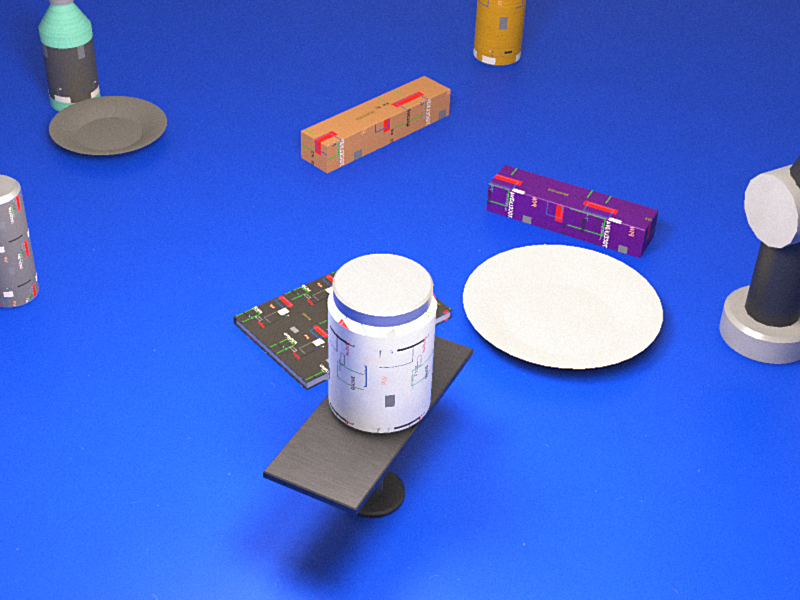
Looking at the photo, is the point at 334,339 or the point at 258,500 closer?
the point at 334,339

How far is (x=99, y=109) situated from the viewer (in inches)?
63.41

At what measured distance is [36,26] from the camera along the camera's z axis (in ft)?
5.933

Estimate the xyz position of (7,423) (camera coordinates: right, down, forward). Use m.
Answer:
(-0.363, 0.114, 1.176)

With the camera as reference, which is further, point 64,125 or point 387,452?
point 64,125

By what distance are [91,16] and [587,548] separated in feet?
3.786

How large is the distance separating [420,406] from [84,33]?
0.797m

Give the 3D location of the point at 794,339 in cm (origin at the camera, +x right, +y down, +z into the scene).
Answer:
(39.0, 3.9, 125.6)

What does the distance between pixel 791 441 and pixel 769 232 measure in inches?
7.78

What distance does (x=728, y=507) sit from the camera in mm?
1121

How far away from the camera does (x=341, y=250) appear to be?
1.406m

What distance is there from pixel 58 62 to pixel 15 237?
39.7 centimetres

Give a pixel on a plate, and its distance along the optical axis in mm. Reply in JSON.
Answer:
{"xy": [108, 125], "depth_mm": 1593}

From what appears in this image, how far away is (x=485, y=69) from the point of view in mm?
1750

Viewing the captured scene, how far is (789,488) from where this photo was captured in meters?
1.142

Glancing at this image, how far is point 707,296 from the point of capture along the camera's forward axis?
4.466ft

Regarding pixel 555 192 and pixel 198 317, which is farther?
pixel 555 192

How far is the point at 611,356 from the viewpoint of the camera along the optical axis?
1253 mm
